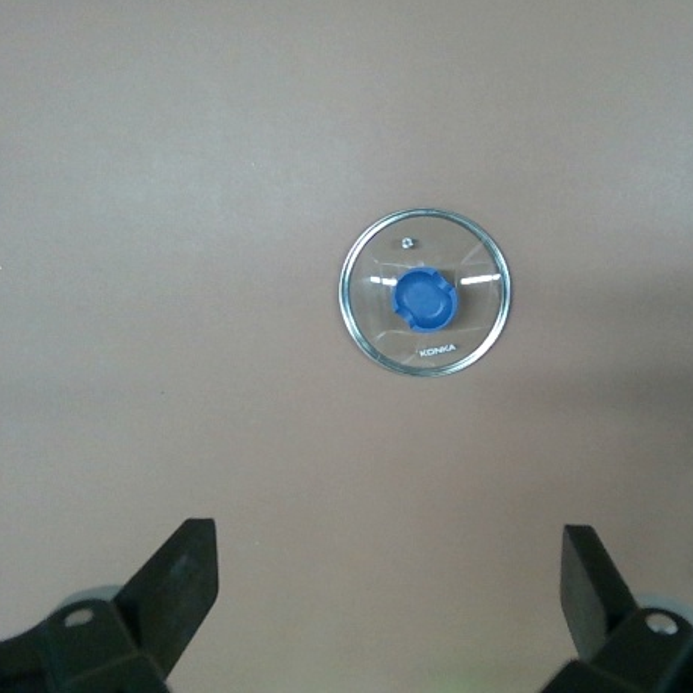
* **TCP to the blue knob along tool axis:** 0.384 meters.
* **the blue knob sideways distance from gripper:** Right 0.007 meters.
